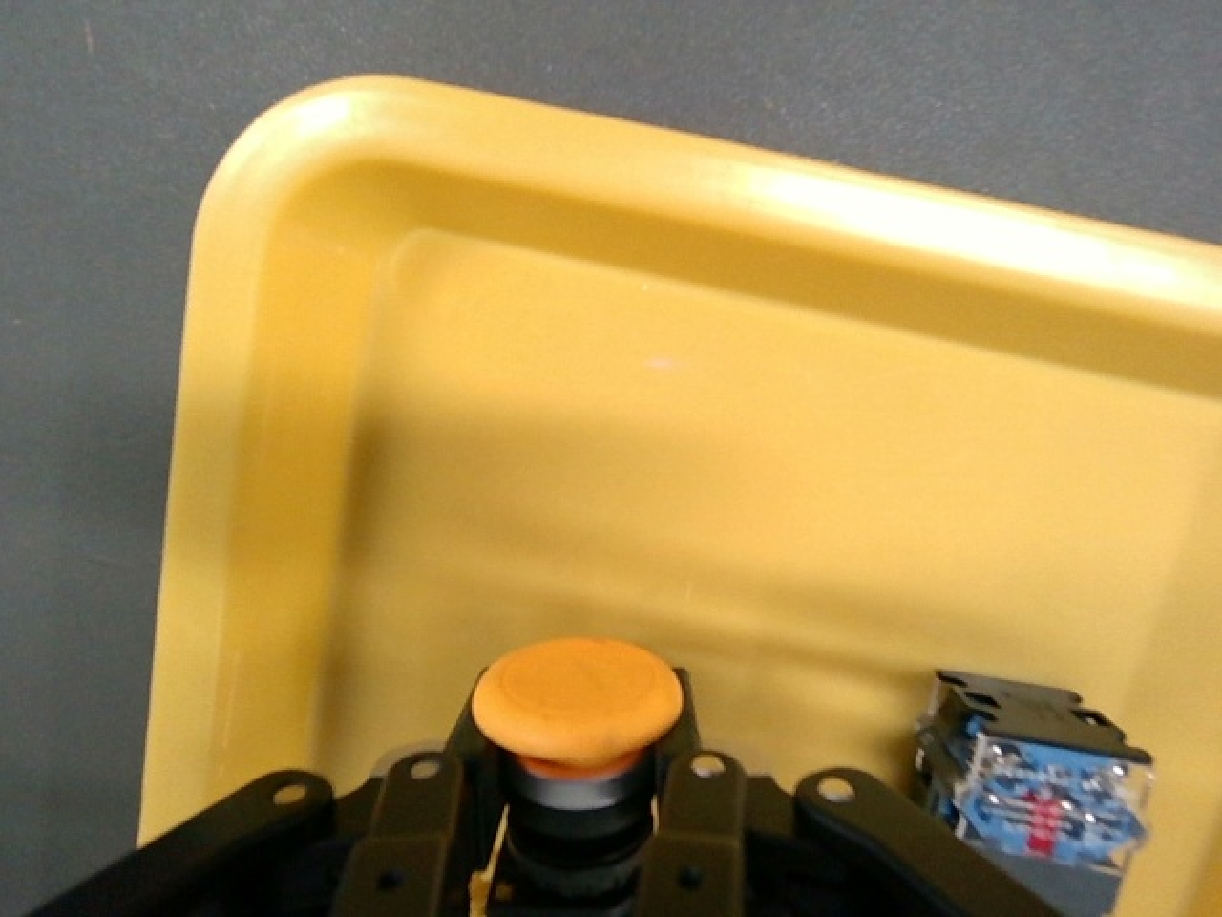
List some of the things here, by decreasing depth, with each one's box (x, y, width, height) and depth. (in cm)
1. yellow plastic tray: [141, 78, 1081, 839]; 16.7 cm
2. blue relay: [916, 671, 237, 246]; 14.3 cm

